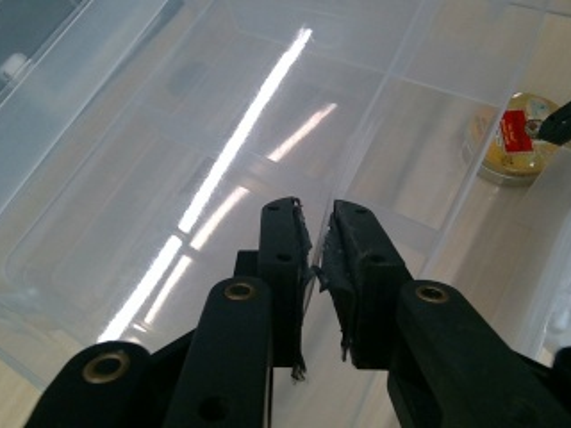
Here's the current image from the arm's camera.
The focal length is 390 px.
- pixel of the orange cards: Not in view
